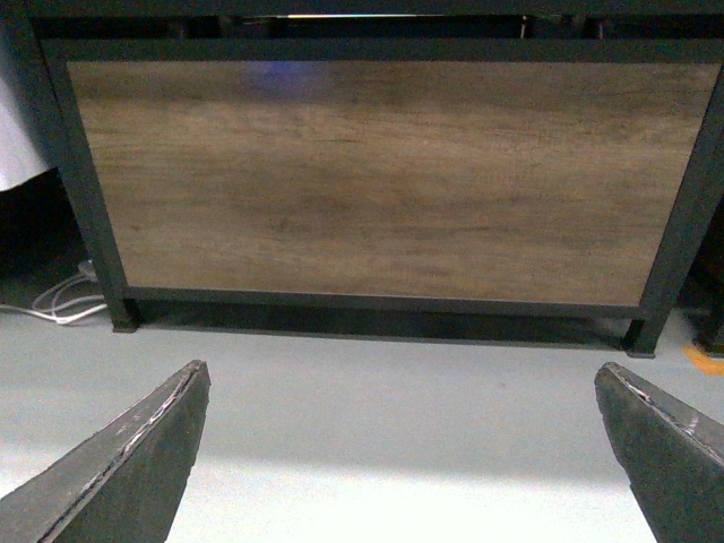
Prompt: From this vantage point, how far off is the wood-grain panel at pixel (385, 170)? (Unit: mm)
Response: Depth: 709 mm.

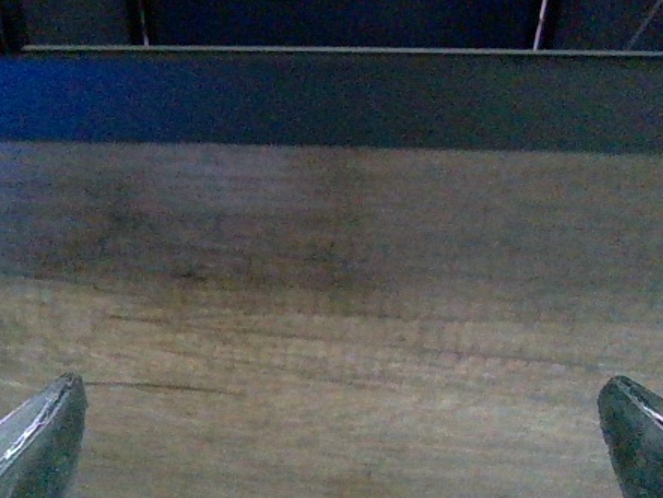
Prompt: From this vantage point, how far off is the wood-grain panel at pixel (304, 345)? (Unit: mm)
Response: Depth: 226 mm.

